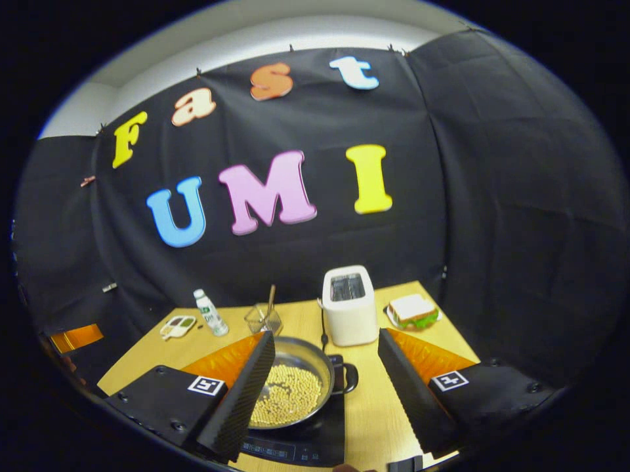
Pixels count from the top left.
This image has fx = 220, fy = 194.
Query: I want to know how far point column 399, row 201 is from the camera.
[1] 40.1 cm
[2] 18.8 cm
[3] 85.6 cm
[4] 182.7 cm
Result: [3] 85.6 cm
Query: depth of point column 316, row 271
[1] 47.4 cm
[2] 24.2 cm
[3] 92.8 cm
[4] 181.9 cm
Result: [3] 92.8 cm
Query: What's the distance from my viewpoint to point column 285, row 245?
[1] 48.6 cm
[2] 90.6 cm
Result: [2] 90.6 cm
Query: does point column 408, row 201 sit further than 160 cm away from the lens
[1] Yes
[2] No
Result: [2] No
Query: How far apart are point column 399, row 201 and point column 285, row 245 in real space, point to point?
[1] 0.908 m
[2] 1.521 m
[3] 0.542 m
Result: [3] 0.542 m
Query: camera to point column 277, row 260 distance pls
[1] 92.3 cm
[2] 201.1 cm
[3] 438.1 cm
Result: [1] 92.3 cm
